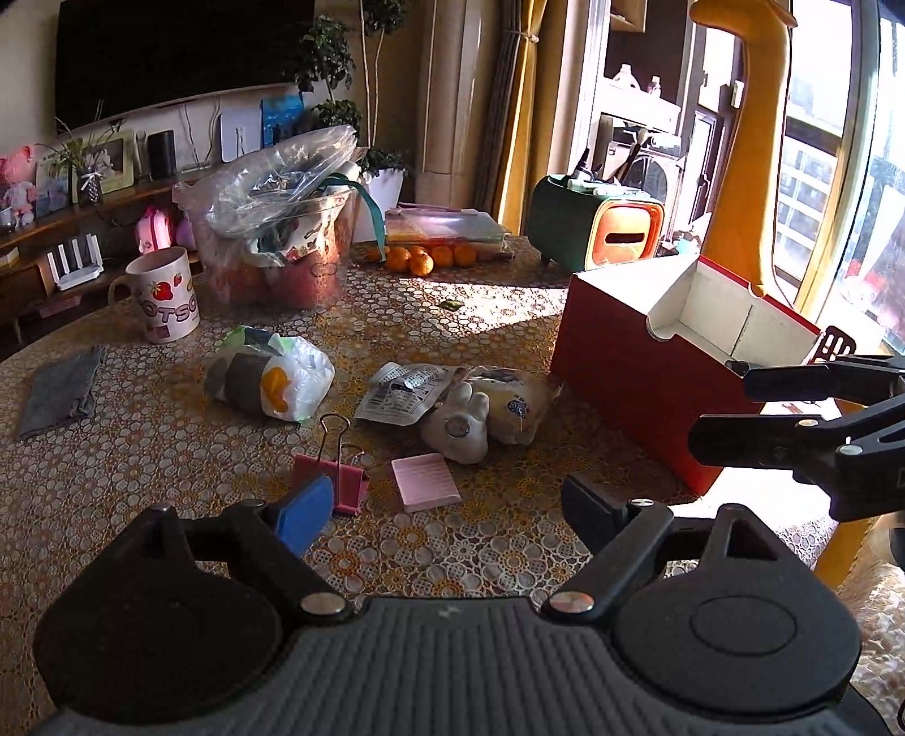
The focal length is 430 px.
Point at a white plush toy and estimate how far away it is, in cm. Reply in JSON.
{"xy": [453, 430], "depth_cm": 31.1}
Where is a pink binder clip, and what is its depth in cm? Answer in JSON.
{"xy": [350, 479], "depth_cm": 27.5}
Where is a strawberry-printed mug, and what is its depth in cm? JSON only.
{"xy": [158, 279], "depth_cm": 37.8}
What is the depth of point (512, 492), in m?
0.30
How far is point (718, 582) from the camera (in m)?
0.05
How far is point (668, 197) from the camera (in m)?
2.00
